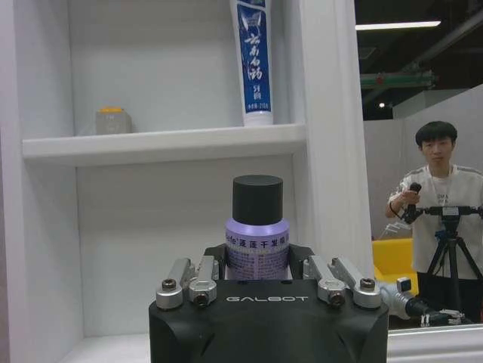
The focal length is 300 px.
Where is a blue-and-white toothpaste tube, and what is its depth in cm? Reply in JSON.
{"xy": [250, 14], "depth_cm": 32.7}
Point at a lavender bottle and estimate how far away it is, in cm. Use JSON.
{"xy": [257, 230], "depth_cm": 17.9}
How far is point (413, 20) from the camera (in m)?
4.08
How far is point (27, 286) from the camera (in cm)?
26.7
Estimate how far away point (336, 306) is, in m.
0.12
